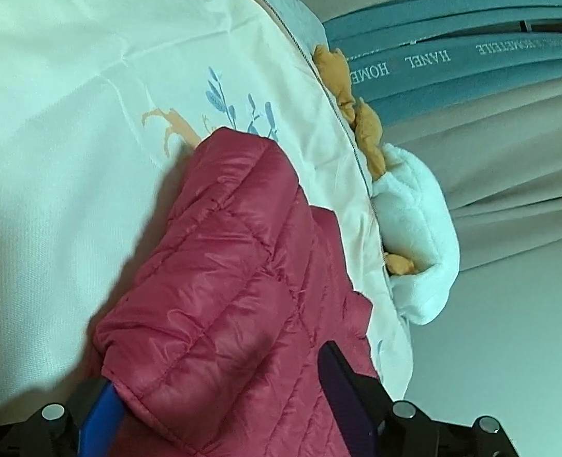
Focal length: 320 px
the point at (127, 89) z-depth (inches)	6.6
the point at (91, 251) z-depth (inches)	4.6
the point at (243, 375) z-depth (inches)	4.9
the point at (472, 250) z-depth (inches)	56.5
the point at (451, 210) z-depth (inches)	53.2
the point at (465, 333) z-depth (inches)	50.0
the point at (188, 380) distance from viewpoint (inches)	3.8
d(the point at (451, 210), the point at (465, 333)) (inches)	22.4
